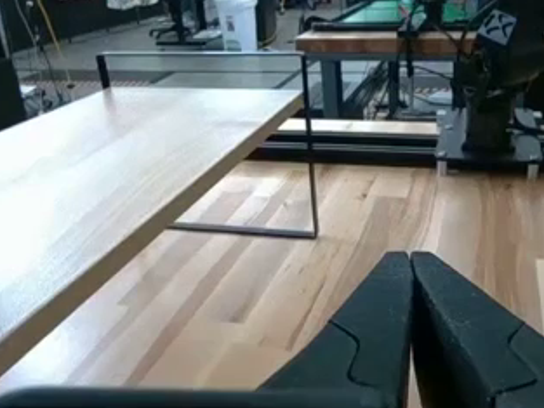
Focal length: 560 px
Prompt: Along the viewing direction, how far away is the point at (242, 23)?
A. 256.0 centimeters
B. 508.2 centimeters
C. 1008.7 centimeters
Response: B

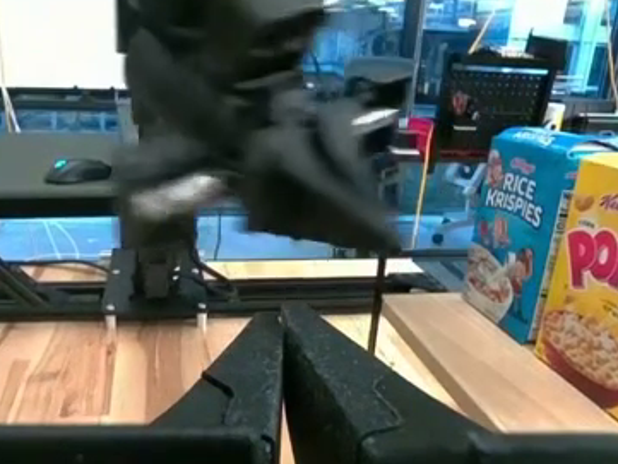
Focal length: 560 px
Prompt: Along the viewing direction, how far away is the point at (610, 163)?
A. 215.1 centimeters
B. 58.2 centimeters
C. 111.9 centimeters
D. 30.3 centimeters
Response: D

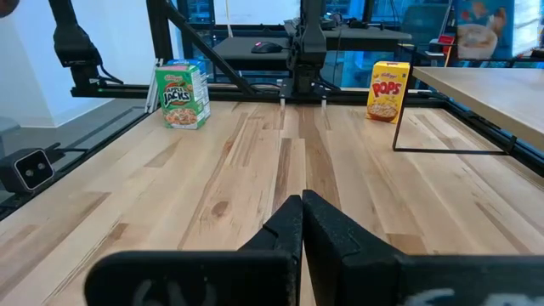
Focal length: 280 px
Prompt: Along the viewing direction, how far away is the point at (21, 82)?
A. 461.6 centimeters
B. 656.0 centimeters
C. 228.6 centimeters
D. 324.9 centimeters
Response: C

